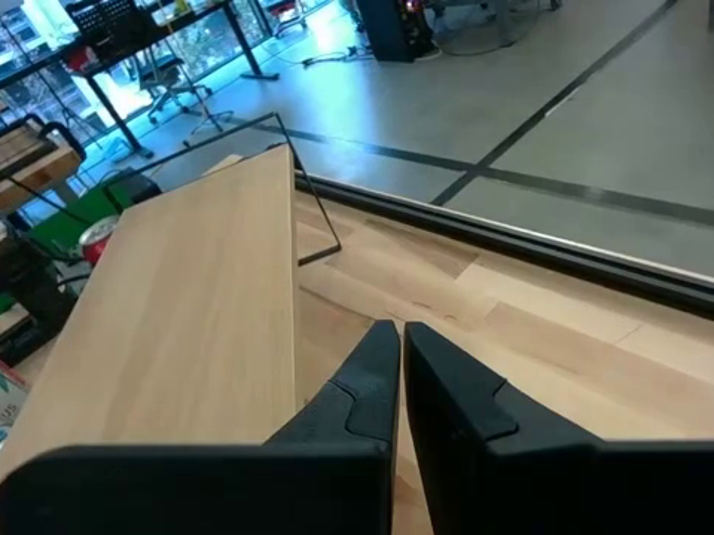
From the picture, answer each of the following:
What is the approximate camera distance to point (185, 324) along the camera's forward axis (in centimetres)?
30.2

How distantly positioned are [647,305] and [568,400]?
10.3 cm

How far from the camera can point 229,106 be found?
11.012ft

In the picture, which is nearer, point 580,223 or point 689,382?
point 689,382

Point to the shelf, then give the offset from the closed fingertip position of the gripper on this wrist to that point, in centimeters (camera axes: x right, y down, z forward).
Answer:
(189, 327), offset (-11.4, 2.0, 18.9)

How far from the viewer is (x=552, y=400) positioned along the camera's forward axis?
340 millimetres

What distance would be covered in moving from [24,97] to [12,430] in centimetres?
283.2

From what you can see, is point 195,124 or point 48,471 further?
point 195,124

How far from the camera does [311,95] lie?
3184 mm

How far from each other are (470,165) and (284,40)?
174.0cm

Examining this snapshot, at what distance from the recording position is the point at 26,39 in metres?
2.399

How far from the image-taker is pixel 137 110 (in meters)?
2.867

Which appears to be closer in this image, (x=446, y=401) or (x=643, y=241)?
(x=446, y=401)

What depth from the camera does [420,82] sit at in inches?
110.61

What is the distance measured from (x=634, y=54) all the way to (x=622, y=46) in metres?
0.124

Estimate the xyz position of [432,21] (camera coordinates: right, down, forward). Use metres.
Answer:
(0.435, -1.421, 2.756)

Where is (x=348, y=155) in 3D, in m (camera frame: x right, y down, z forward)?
(-0.040, -0.566, 2.429)

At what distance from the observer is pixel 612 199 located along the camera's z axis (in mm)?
1623
